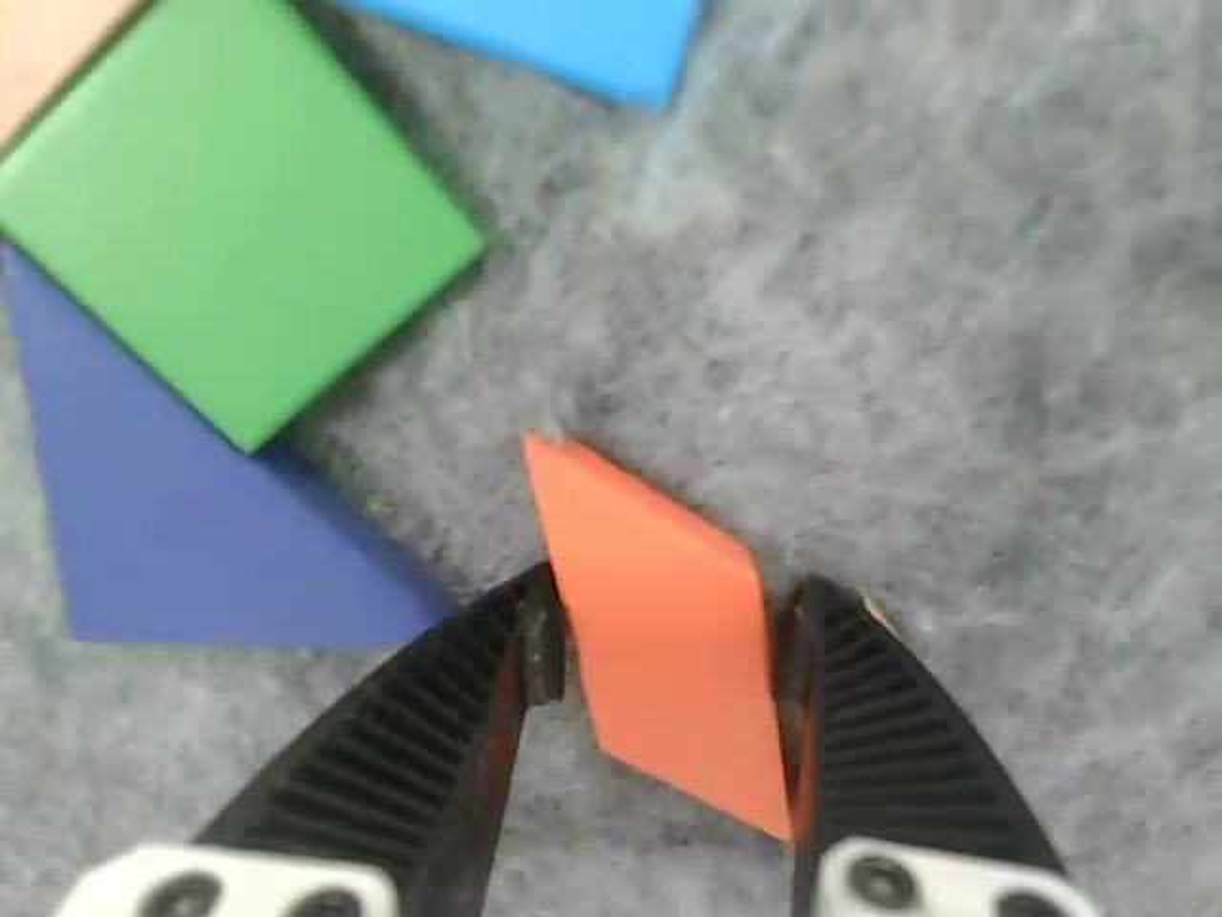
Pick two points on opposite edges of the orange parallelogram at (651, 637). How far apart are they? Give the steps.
Real size ~ 2.6 cm
Endpoints: (578, 656), (765, 608)
Apparent size = sqrt((765 - 578)**2 + (656 - 608)**2) = 193 px
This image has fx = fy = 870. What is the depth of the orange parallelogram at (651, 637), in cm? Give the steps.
Distance from the camera = focal length * real size / apparent size = 870 * 2.6 / 193 = 11.7 cm
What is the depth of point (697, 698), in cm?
12.2
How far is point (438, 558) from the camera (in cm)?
11.5
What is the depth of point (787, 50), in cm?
9.2
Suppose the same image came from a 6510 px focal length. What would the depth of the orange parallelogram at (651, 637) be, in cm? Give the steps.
Distance from the camera = focal length * real size / apparent size = 6510 * 2.6 / 193 = 87.7 cm
